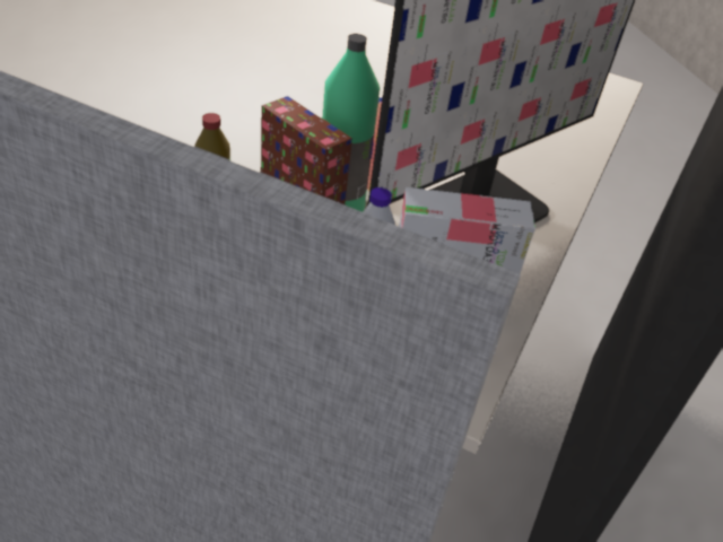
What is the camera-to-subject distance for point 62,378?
2.109 ft

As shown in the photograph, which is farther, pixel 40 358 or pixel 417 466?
pixel 40 358

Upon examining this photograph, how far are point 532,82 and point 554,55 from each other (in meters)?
0.05

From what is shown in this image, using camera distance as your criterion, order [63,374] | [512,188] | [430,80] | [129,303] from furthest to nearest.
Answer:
[512,188], [430,80], [63,374], [129,303]

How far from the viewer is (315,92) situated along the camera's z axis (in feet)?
5.21

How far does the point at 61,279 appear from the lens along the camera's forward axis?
0.55 meters

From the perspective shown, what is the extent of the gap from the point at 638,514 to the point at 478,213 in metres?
1.33

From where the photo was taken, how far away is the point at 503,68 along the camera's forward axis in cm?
112.6

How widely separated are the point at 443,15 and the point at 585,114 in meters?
0.52

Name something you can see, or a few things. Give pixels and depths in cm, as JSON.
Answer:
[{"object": "box", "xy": [304, 149], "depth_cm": 112.2}, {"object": "monitor", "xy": [487, 88], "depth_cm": 113.0}, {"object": "bottle", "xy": [354, 112], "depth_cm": 113.9}]

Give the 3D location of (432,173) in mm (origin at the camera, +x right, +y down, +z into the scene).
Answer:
(111, -153, 1170)

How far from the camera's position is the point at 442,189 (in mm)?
1360

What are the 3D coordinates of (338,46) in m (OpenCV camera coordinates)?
(-0.054, -0.525, 1.749)

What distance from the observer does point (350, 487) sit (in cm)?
53.3

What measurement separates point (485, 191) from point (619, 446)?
1.748ft

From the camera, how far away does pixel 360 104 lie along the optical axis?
3.714ft

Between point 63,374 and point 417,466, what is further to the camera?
point 63,374

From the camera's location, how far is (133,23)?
5.681 ft
